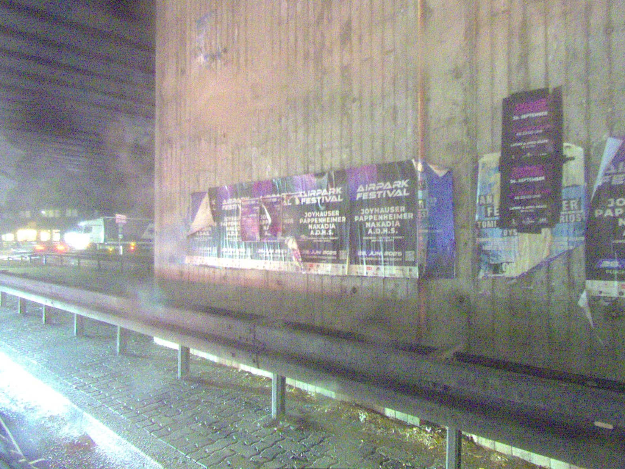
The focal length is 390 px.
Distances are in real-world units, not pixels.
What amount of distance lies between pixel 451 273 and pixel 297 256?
4.35 ft

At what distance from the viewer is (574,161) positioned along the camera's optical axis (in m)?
2.15

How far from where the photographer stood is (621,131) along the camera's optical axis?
2048mm

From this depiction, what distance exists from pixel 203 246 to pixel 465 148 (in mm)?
2931

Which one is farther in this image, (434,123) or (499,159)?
(434,123)

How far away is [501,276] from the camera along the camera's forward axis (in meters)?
2.38

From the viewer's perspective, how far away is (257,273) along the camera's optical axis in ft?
12.5

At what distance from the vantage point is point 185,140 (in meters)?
4.60

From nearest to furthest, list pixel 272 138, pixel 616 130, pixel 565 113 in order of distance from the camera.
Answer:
pixel 616 130, pixel 565 113, pixel 272 138

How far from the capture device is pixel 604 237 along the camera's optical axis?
209 cm

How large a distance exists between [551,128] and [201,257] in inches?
137

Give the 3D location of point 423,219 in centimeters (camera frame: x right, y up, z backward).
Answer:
(79, 10, -276)

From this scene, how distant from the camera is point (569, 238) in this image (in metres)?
2.19

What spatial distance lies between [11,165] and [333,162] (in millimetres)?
21469

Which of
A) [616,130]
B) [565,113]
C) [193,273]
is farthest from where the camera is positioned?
[193,273]

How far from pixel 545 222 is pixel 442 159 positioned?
2.56 ft

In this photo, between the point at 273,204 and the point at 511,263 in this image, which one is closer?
the point at 511,263

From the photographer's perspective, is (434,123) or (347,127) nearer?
(434,123)

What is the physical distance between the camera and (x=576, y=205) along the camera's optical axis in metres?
2.17

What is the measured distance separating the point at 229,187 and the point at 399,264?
82.0 inches

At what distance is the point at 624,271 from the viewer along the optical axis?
6.63 ft

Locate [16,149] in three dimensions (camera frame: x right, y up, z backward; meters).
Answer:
(-11.80, 3.31, -15.57)

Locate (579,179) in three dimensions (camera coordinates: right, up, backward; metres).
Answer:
(1.48, 0.29, -2.16)
